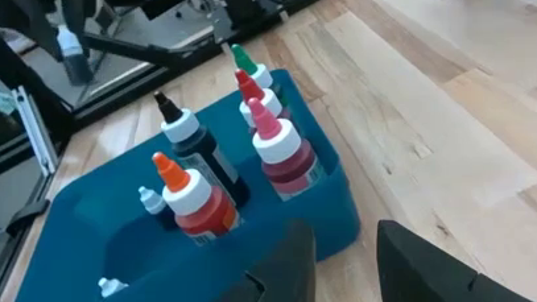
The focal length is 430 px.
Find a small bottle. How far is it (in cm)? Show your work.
Location: (293, 170)
Edges: (258, 100), (303, 190)
Apparent size = sqrt((303 - 258)^2 + (190 - 100)^2) = 101 px
Actual size ≈ 6.1 cm
Depth = focal length * actual size / apparent size = 430 * 6.1 / 101 = 26.0 cm
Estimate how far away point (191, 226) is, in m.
0.263
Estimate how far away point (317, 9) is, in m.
0.664
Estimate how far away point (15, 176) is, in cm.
69.5
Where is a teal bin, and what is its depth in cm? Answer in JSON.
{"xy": [102, 238], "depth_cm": 41.5}
